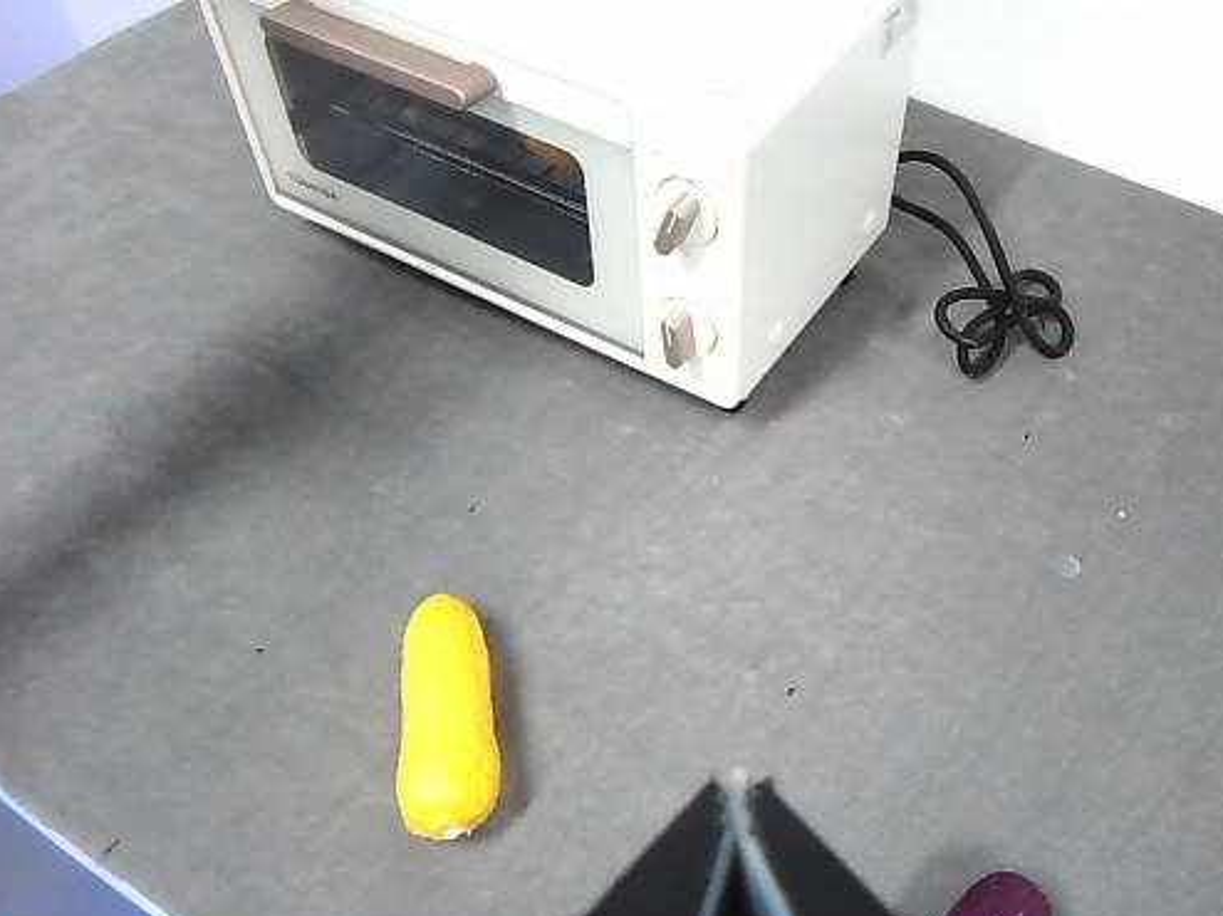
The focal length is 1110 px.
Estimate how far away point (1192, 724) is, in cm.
58.1
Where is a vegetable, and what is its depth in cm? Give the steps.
Position in the image: (446, 768)
Endpoints: (402, 716), (493, 716)
Size in the image = 493 - 402 = 91 px
Actual size ≈ 4.2 cm
Depth = focal length × actual size / size in the image = 1110 × 4.2 / 91 = 51.2 cm
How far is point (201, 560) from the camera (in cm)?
60.8
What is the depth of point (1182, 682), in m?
0.595
